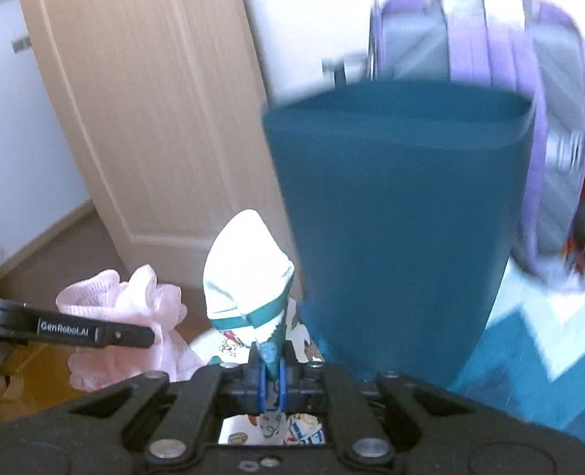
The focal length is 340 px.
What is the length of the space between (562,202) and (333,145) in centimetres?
38.8

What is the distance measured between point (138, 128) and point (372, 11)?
67.3 cm

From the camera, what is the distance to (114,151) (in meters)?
0.946

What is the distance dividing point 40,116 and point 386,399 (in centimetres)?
246.6

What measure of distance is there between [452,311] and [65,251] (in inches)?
81.45

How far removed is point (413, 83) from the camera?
37.2cm

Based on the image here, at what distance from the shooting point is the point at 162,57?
2.313 feet

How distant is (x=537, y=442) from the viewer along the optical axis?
47 millimetres

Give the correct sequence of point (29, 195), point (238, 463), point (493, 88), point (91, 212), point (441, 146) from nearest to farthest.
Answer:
point (238, 463) < point (441, 146) < point (493, 88) < point (29, 195) < point (91, 212)

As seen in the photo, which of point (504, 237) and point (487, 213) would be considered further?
point (504, 237)

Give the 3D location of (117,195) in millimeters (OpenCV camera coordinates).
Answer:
(-592, -154, 1064)

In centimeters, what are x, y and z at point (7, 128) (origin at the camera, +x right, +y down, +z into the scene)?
(-175.5, -74.1, 152.9)

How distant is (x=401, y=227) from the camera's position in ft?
0.758

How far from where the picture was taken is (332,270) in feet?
1.034

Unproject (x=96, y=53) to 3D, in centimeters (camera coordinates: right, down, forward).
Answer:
(-52.8, -52.8, 74.6)

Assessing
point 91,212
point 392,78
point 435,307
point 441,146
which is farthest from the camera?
point 91,212

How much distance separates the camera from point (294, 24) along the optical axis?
64.6cm

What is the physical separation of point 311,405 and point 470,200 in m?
0.162

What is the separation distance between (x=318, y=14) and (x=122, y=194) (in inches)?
32.68

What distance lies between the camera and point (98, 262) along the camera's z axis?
1518 mm

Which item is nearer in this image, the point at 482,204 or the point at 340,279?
the point at 482,204

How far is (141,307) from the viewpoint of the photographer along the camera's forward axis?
23.8cm

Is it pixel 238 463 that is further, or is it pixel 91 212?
pixel 91 212
